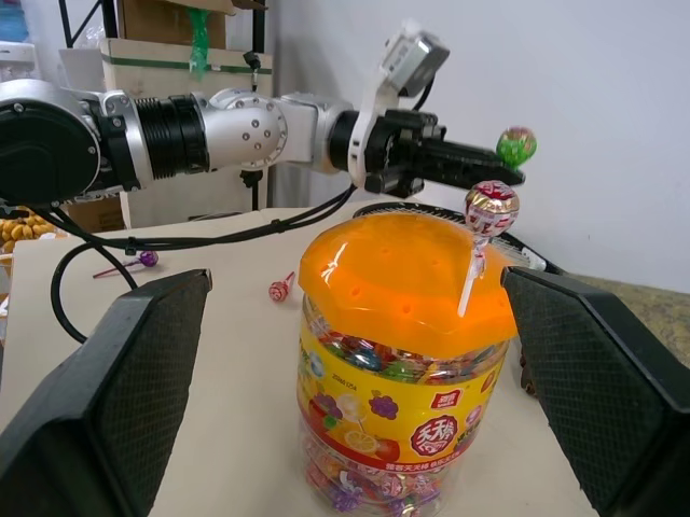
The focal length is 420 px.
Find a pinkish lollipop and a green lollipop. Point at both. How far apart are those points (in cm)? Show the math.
Pinkish lollipop: pixel (492, 204), depth ~ 19.6 cm
Green lollipop: pixel (515, 145), depth ~ 27.0 cm
Difference in the image plane ~ 6.4 cm
Depth difference = 27.0 - 19.6 = 7.4 cm
Distance = sqrt(difference in the image plane**2 + depth difference**2) = sqrt(6.4**2 + 7.4**2) = 9.8 cm
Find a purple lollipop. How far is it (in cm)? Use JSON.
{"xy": [152, 261], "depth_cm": 57.7}
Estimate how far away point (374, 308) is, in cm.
23.6
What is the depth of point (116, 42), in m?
1.00
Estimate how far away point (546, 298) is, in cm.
8.4
